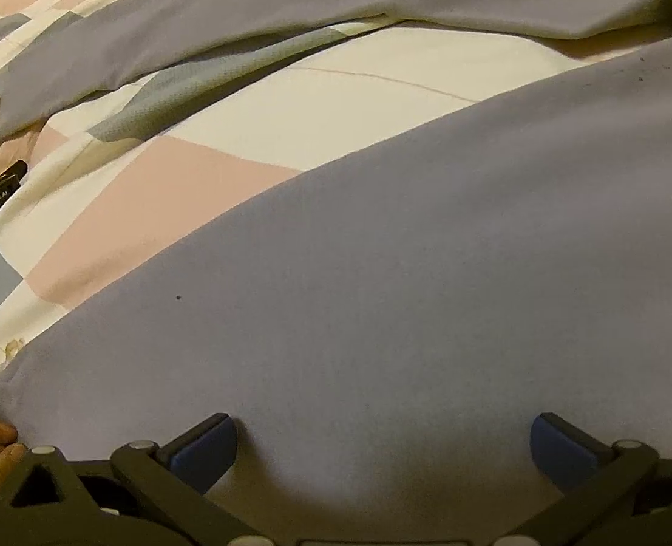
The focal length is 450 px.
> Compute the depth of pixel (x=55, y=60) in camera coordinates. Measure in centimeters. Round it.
Pixel (x=55, y=60) sits about 36 centimeters away.
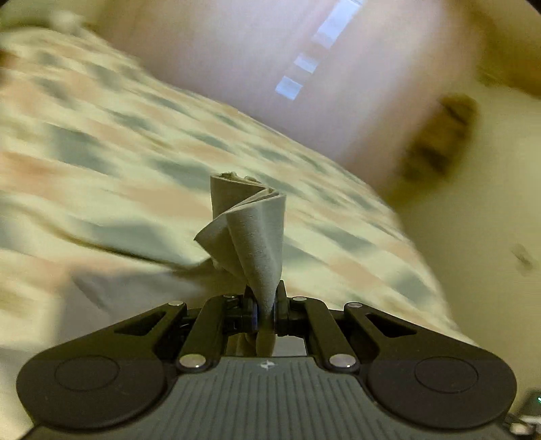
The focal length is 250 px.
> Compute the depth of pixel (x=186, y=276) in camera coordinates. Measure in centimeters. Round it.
Pixel (x=186, y=276) sits about 33 centimeters away.
